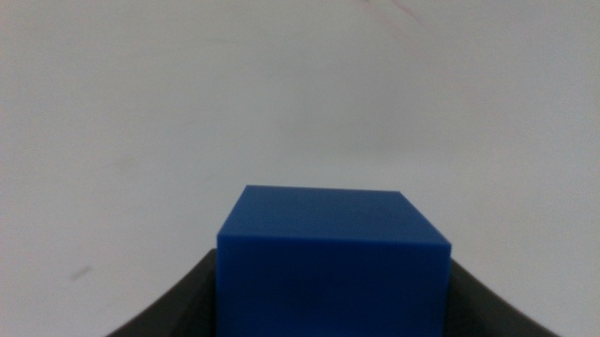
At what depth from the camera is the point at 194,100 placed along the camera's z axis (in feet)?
0.67

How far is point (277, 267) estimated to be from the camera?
0.10 meters

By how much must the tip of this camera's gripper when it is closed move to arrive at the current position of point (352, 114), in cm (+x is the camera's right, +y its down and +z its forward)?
(2.1, -5.9, 8.7)

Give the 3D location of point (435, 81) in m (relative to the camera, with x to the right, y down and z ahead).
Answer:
(0.068, -0.043, 0.205)

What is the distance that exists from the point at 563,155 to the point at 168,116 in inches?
7.72

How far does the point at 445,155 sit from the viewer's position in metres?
0.21

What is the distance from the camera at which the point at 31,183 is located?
0.21 metres

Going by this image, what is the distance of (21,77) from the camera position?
20.0 cm

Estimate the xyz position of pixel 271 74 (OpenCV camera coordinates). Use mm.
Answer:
(-11, -46, 202)

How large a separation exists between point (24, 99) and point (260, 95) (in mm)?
112

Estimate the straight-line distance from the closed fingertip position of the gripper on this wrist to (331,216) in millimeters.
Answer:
19

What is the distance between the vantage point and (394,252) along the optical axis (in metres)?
0.10

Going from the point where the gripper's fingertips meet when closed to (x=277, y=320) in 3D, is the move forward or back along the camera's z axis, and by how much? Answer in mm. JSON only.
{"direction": "back", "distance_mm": 19}

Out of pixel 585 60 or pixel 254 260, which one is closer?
pixel 254 260

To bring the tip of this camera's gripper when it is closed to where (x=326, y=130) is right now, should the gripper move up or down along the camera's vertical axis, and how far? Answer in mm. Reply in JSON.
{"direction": "up", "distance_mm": 52}

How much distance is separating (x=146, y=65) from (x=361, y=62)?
0.10 meters

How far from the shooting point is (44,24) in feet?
0.65

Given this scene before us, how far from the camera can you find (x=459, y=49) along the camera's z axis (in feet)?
0.67

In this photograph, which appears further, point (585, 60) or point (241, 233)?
point (585, 60)

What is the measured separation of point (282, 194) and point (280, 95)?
0.07 metres

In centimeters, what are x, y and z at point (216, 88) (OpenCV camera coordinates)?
(-3.7, -4.0, 20.3)

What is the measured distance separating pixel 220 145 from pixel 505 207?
0.479ft

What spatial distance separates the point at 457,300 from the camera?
3.63 inches

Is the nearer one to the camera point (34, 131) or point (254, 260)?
point (254, 260)
